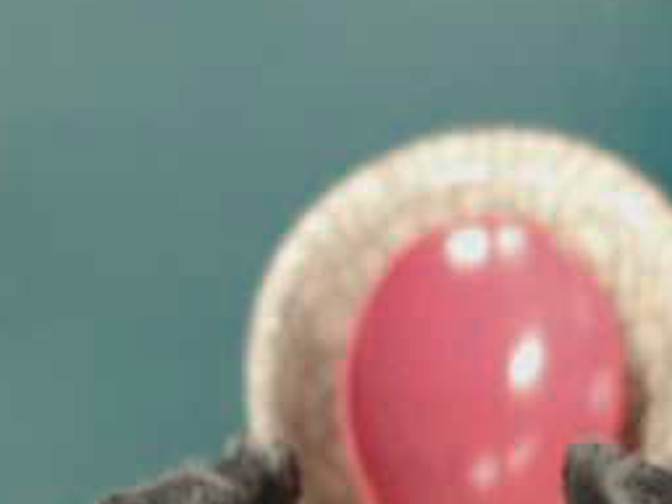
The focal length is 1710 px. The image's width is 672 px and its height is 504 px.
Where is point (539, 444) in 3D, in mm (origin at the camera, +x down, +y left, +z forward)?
(25, -27, 221)

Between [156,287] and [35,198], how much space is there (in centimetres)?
3.4

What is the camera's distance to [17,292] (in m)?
0.29

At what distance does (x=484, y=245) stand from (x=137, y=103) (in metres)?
0.10

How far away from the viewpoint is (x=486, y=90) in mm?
303

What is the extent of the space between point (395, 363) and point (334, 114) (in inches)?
3.25

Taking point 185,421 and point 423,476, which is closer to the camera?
point 423,476

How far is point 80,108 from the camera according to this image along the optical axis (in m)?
0.32

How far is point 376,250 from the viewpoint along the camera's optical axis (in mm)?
245

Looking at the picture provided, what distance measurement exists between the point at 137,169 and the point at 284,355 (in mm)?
81

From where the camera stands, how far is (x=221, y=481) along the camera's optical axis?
140 mm

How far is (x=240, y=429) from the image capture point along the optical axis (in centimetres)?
26.1

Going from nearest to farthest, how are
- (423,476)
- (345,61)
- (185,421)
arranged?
1. (423,476)
2. (185,421)
3. (345,61)

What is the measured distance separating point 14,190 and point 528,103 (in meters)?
0.09

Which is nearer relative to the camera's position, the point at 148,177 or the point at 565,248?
the point at 565,248

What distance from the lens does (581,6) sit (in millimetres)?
315

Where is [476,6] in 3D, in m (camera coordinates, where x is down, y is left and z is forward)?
(-0.045, -0.026, 0.320)

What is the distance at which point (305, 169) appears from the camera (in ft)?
0.98

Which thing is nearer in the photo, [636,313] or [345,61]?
[636,313]

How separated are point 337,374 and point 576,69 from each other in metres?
0.09

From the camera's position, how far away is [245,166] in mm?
301

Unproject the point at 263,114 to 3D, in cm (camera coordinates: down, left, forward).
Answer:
(-2.4, 1.3, 31.0)

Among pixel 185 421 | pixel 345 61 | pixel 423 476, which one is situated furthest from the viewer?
pixel 345 61
